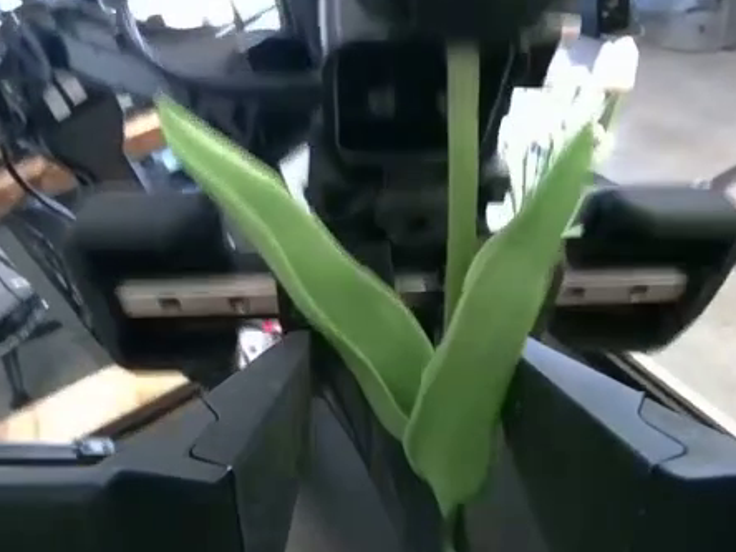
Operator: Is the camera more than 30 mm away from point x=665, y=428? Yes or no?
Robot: Yes
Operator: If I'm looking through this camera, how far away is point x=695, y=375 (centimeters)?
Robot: 145.2 cm
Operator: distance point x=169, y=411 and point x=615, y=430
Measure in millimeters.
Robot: 656 mm
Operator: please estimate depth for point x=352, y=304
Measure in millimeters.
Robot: 106 mm
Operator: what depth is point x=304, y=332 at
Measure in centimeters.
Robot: 10.3 cm
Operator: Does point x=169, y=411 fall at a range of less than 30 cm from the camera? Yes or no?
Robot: No
